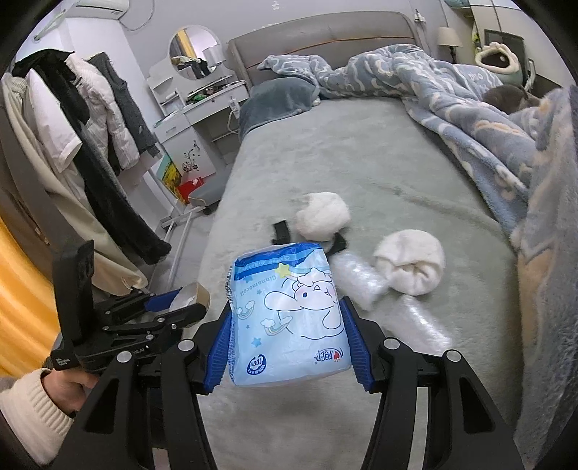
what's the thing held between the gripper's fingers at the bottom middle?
it's a blue and white plastic pack with a cartoon animal printed on it.

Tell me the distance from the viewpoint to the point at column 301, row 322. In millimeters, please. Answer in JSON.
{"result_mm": 98}

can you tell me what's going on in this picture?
a black gripper is holding a blue and white cartoon-print pack over a bed with a few white items on it, with clothes hanging on a rack to the left and a patterned blanket on the right.

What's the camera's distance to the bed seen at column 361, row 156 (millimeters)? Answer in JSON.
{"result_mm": 402}

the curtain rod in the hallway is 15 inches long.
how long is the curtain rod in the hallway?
the curtain rod in the hallway is 15 inches long.

